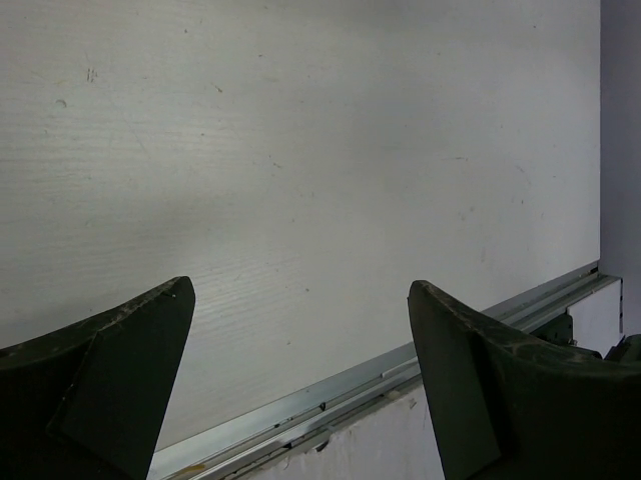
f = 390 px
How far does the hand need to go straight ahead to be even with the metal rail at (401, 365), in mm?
about 55 mm

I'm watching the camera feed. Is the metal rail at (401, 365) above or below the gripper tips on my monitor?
below

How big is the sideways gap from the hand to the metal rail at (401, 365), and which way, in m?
right 0.083 m

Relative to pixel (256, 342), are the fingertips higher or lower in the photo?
higher

